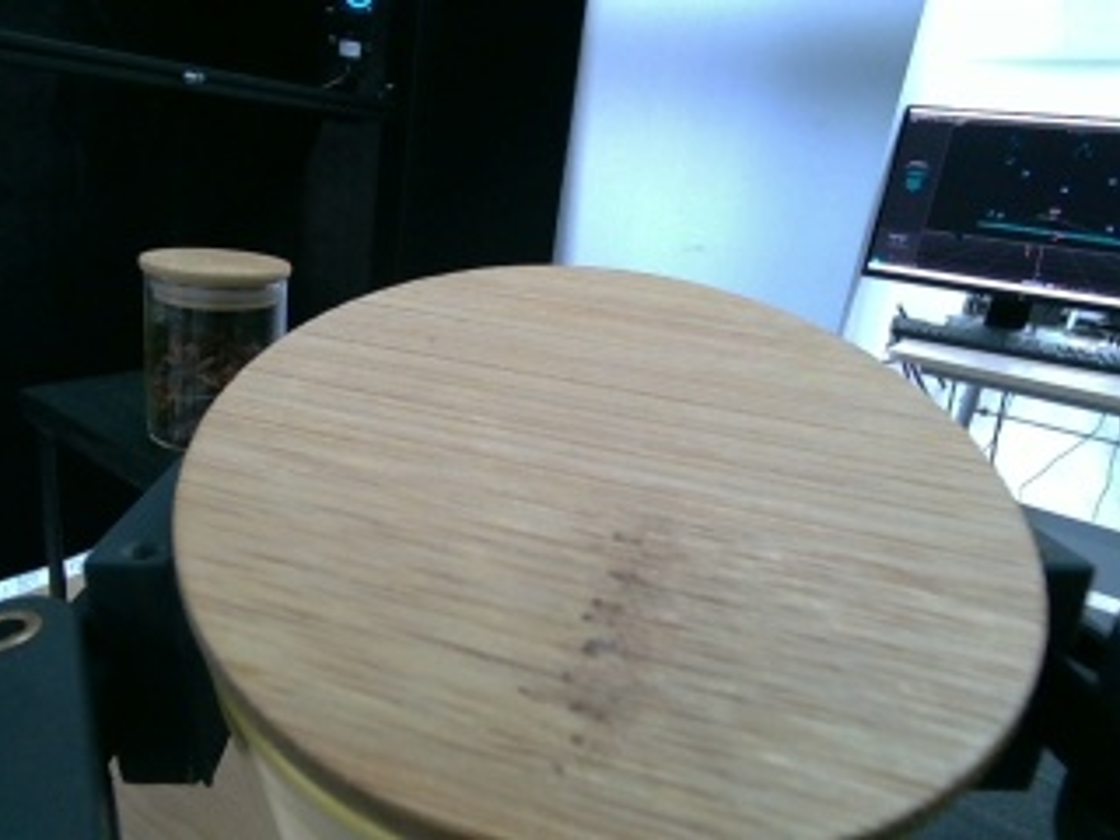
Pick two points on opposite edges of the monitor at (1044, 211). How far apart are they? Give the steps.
Actual size ≈ 36.0 cm
Edge pixels: (1039, 301), (1051, 116)
Apparent size = √((1051 - 1039)² + (301 - 116)²) = 185 px
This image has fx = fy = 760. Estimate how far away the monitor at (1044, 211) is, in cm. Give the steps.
Depth = focal length · actual size / apparent size = 760 · 36.0 / 185 = 147.9 cm
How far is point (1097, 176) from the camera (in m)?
1.463
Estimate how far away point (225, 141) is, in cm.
139.6
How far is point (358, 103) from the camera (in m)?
1.489
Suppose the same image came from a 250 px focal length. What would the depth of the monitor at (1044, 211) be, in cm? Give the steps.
Depth = focal length · actual size / apparent size = 250 · 36.0 / 185 = 48.6 cm
